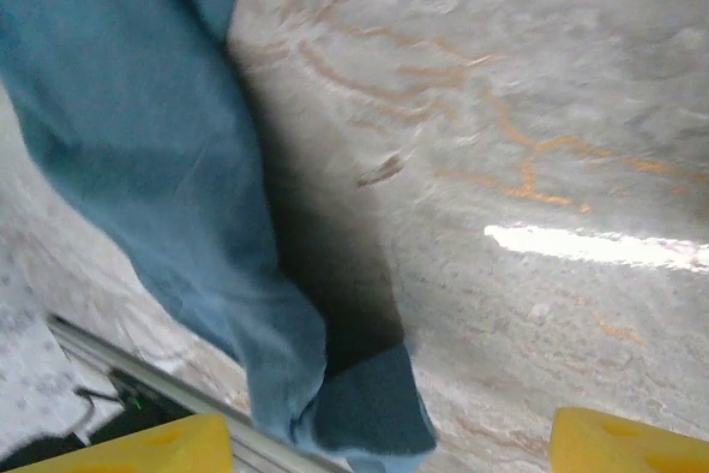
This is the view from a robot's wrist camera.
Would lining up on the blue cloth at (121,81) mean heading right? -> No
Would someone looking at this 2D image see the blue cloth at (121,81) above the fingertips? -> Yes.
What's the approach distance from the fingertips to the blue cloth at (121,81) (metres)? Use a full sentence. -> Measured along the approach axis, the fingertips are short of the blue cloth at (121,81) by 0.138 metres.
